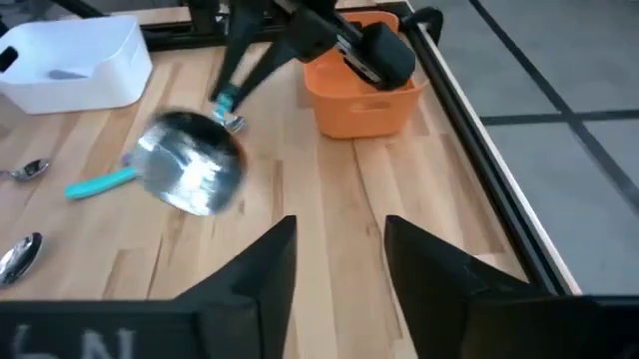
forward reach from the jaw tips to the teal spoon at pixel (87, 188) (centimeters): 25.1
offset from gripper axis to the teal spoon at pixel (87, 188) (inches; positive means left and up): [11.0, -3.6]
